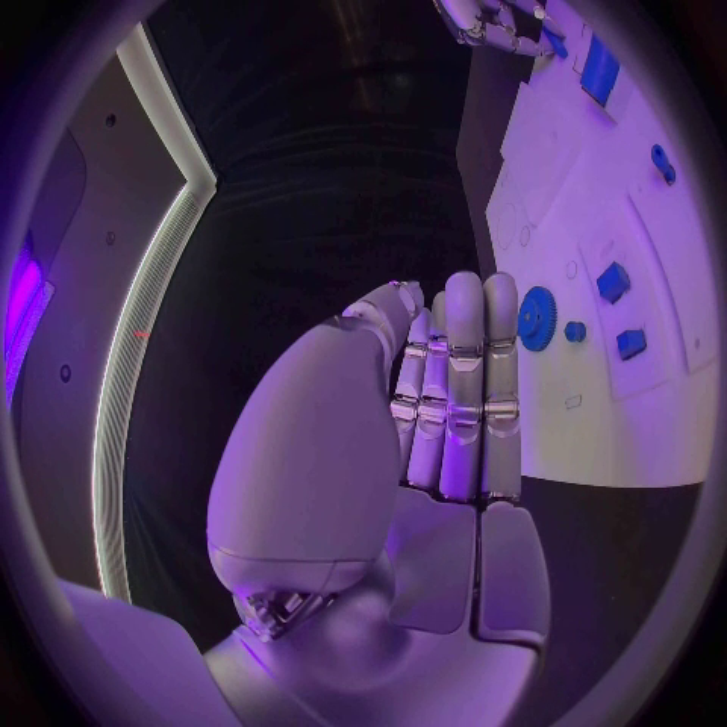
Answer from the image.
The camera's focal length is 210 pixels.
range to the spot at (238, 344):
767mm
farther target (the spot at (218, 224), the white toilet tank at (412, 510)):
no white toilet tank in this image
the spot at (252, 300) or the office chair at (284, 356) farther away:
can't see any office chair
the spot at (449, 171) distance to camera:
841mm
